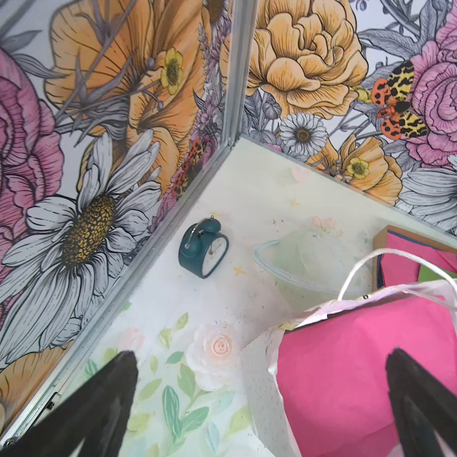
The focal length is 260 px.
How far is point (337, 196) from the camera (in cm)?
67.3
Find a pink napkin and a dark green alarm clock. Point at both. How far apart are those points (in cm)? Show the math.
Pink napkin: at (331, 373), depth ≈ 25.4 cm
Dark green alarm clock: at (204, 243), depth ≈ 43.6 cm
Difference across the image ≈ 19.9 cm
Depth difference = 43.6 - 25.4 = 18.2 cm
Straight-line distance = √(difference across the image² + depth difference²) = √(19.9² + 18.2²) = 27.0 cm
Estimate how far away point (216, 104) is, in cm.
53.9
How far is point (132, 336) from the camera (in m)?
0.42
